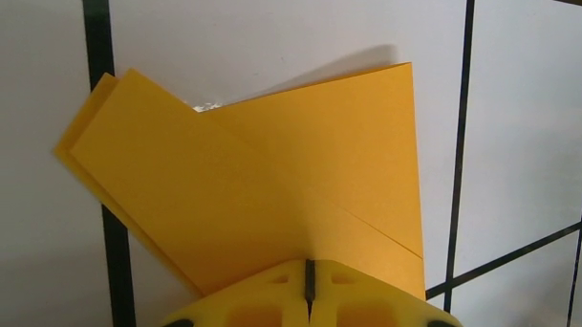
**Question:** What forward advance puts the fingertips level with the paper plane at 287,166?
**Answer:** 0.5 centimeters.

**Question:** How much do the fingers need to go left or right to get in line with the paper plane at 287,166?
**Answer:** 0.5 centimeters left.

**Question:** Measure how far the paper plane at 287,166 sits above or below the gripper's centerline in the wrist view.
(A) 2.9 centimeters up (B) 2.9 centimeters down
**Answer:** (A) 2.9 centimeters up

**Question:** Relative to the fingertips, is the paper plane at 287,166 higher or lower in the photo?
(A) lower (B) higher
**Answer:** (B) higher

